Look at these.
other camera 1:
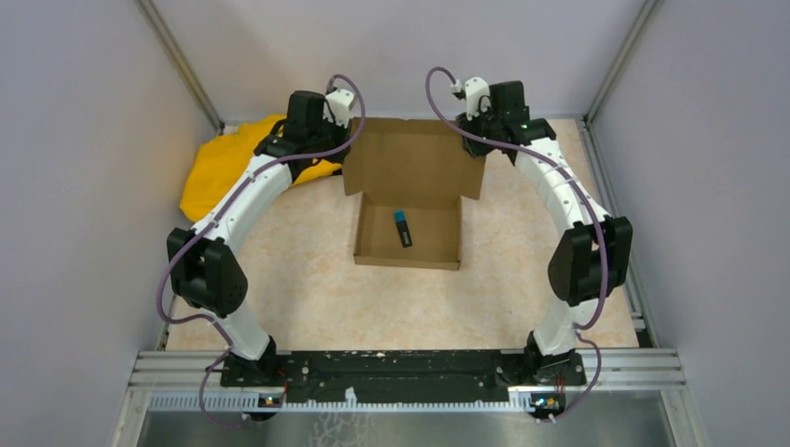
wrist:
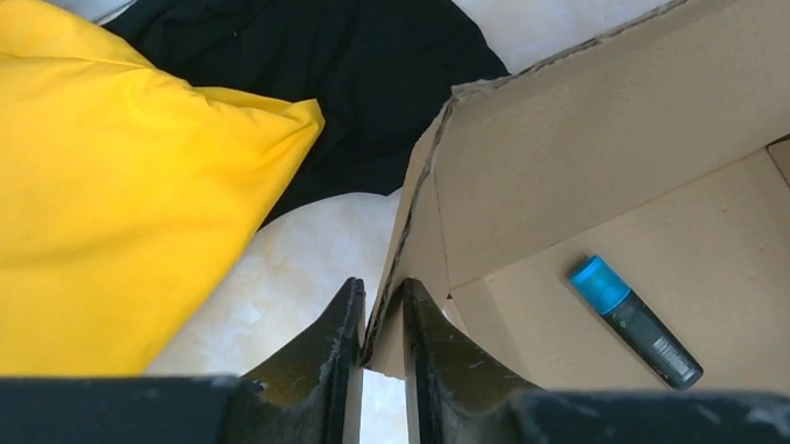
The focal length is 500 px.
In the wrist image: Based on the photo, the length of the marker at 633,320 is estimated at 106 mm.
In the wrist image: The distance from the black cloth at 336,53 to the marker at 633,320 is 273 mm.
